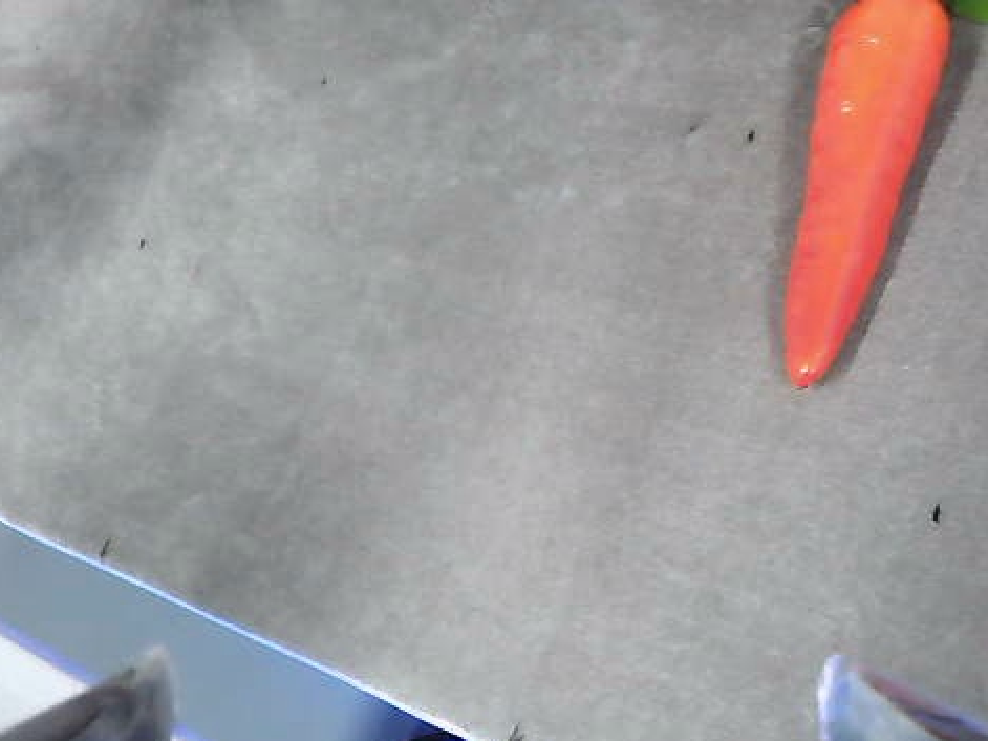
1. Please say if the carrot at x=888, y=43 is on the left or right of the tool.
right
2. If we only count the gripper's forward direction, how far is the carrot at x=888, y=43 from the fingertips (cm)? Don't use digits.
twenty-four centimetres
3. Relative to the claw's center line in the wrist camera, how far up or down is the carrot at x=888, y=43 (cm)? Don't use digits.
up by ten centimetres
